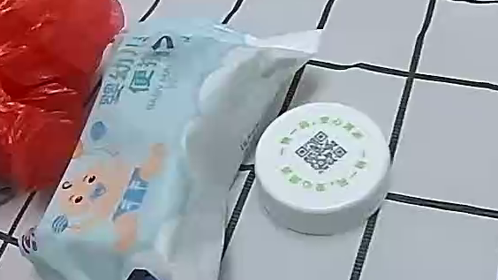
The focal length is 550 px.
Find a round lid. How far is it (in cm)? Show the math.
Pixel: (319, 161)
Opposite edges: (255, 168), (388, 168)
Size in the image = 388 - 255 = 133 px
Physical size: about 3.7 cm
Distance from the camera = focal length * physical size / size in the image = 550 * 3.7 / 133 = 15.3 cm
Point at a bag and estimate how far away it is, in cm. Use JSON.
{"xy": [25, 34], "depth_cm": 13.9}
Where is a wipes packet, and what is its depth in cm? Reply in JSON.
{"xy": [186, 94], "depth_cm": 14.6}
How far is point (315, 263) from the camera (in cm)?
14.6
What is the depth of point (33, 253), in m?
0.134
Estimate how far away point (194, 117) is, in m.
0.142
